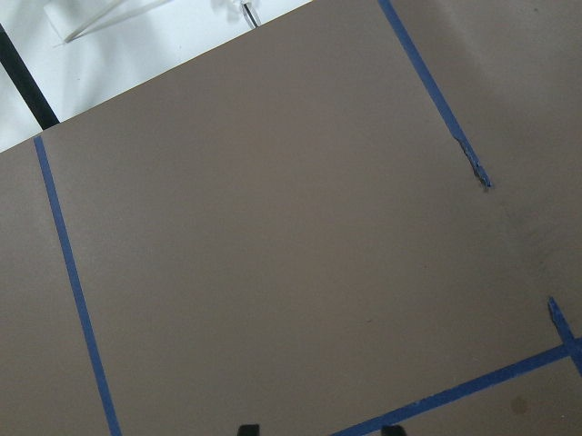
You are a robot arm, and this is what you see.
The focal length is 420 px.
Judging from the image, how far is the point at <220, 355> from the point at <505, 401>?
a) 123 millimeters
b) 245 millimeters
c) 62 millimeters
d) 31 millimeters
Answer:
b) 245 millimeters
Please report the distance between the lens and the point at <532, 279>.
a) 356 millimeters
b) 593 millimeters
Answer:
a) 356 millimeters
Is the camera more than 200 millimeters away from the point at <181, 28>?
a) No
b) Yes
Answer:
b) Yes
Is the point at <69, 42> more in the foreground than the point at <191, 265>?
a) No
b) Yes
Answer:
a) No
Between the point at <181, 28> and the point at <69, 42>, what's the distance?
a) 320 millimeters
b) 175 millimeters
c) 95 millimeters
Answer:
b) 175 millimeters
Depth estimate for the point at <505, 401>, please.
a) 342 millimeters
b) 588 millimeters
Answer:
a) 342 millimeters
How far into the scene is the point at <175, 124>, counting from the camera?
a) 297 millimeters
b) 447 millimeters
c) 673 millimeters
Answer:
b) 447 millimeters
